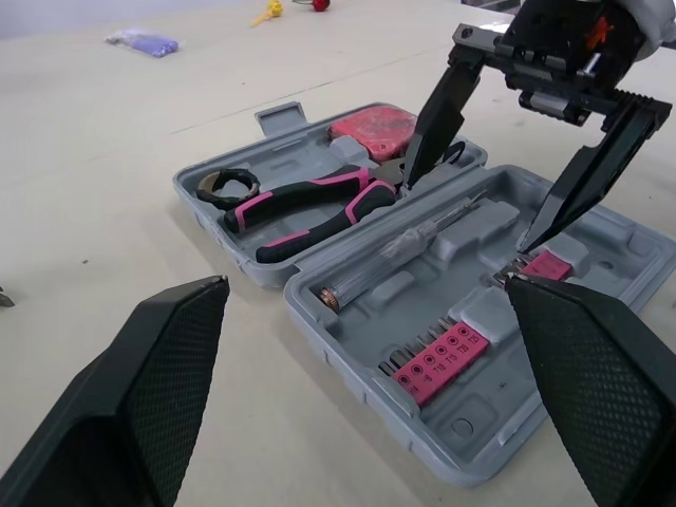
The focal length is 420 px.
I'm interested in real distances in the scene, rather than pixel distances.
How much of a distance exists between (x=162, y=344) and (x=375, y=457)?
115mm

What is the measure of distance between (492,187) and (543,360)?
0.660 feet

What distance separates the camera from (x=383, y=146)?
0.301 meters

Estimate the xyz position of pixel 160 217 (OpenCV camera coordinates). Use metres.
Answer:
(-0.111, -0.023, 0.259)

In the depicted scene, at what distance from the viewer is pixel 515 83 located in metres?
0.203

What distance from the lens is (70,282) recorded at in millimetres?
221

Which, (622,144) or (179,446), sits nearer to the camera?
(179,446)

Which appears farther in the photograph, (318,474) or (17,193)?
(17,193)

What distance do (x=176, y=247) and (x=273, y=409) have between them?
11.8 cm

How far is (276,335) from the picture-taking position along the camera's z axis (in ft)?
0.638

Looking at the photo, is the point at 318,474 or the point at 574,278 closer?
the point at 318,474

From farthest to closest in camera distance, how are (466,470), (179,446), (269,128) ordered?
1. (269,128)
2. (466,470)
3. (179,446)

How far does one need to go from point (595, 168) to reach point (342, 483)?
0.531 ft

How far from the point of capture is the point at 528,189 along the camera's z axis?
0.259m

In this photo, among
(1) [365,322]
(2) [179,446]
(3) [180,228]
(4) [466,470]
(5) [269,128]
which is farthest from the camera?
(5) [269,128]

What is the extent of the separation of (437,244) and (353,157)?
0.102 meters

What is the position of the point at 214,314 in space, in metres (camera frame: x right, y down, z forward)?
(-0.027, 0.013, 0.090)

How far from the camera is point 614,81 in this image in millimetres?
173

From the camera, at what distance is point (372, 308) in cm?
20.0

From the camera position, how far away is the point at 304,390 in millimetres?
174

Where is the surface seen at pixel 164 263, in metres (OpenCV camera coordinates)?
(-0.096, 0.005, 0.230)

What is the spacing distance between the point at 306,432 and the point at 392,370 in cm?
4.3

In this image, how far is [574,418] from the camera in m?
0.075
